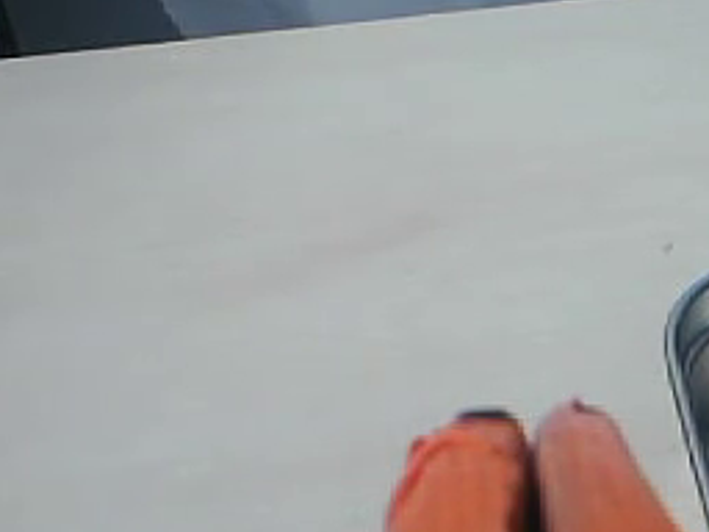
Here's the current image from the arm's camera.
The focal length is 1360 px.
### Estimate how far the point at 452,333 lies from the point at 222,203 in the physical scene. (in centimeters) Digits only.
13.5

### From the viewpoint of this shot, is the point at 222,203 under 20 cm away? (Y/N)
N

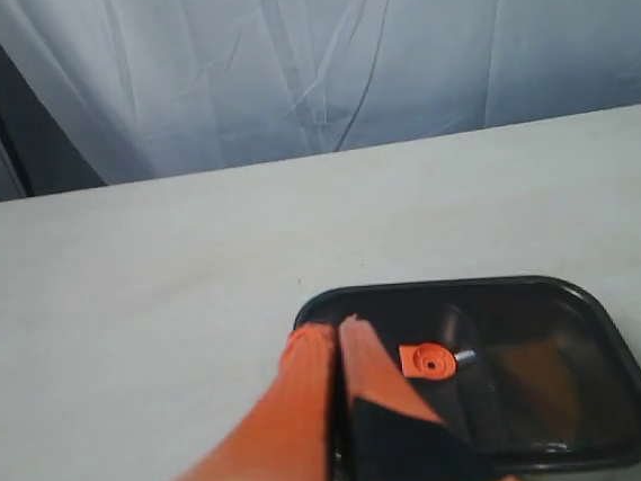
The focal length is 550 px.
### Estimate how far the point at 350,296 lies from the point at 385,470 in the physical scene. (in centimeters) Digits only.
36.3

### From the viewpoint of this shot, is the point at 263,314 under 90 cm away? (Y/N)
Y

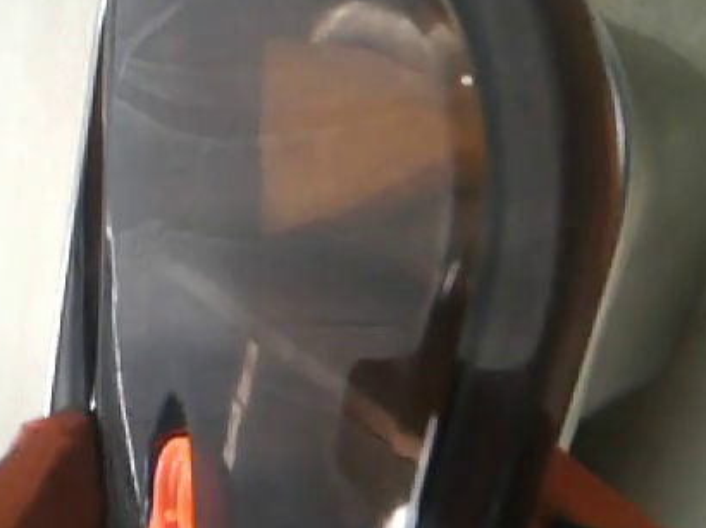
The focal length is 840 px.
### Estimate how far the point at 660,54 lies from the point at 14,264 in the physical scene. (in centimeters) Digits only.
33.0

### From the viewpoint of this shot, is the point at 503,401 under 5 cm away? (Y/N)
N

